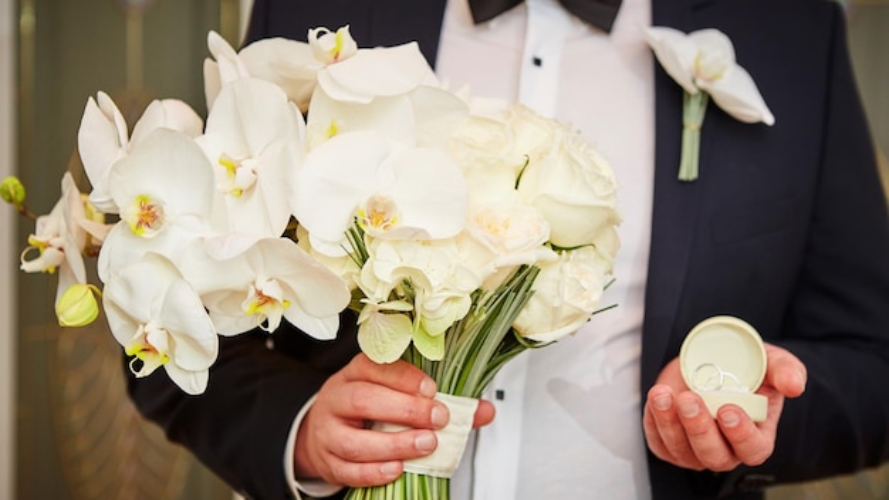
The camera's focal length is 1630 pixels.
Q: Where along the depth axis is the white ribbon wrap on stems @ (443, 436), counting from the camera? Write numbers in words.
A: one hundred six centimetres
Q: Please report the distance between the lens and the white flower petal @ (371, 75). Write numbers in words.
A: ninety-eight centimetres
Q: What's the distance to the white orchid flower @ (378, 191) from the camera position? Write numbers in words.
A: ninety-seven centimetres
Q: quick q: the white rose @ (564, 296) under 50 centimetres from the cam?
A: nope
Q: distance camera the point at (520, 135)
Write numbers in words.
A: one hundred two centimetres
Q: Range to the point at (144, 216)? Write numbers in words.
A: ninety-five centimetres
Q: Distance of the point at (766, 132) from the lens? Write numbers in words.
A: one hundred thirty-four centimetres
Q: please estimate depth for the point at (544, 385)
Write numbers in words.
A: one hundred thirty centimetres
